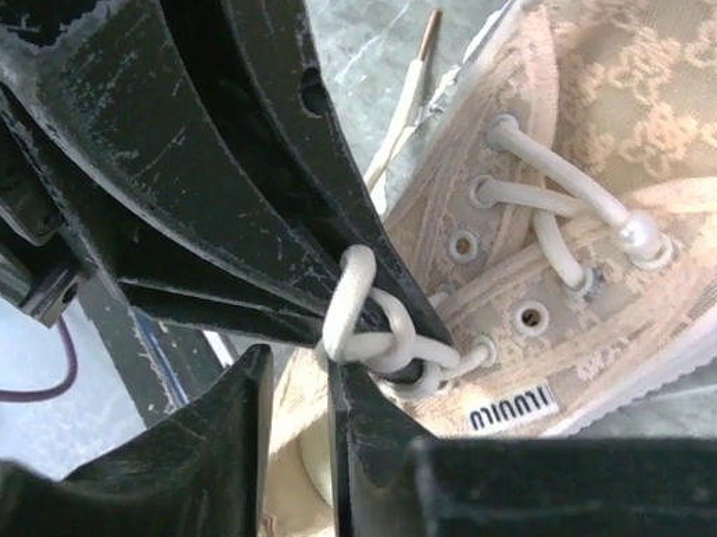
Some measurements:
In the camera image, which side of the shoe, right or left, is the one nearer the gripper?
Left.
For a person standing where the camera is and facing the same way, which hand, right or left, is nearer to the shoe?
Right.
